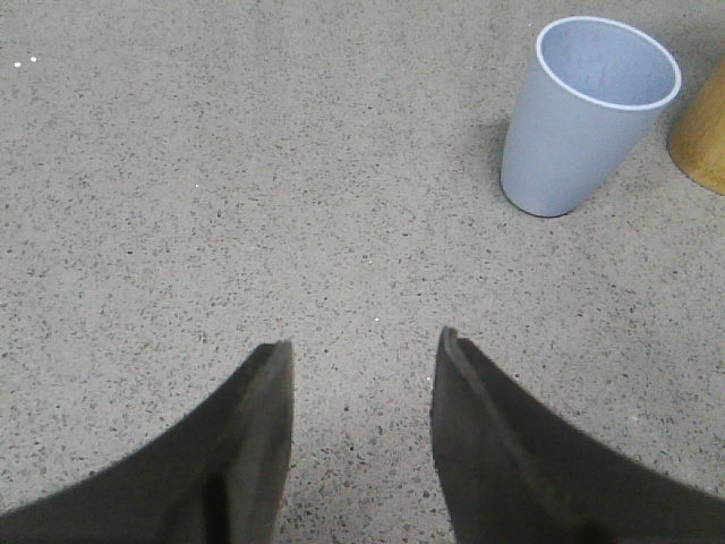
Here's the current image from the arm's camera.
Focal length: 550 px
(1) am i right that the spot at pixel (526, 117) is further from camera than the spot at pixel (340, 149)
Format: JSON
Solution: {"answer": false}
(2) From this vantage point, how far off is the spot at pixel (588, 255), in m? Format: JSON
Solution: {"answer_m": 0.356}
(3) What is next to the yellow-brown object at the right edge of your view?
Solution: A pale blue cup
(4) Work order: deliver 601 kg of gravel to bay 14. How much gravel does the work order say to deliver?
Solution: The work order says to deliver 601 kg of gravel.
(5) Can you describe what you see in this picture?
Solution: A pale blue cup stands on a speckled grey surface beside a partly visible yellow-brown object, with two dark gripper fingers in the foreground.
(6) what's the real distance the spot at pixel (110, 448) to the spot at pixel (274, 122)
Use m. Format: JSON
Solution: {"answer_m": 0.234}
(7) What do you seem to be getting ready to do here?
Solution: Possibly pick up a cup
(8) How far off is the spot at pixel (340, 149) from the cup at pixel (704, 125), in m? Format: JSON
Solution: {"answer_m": 0.250}
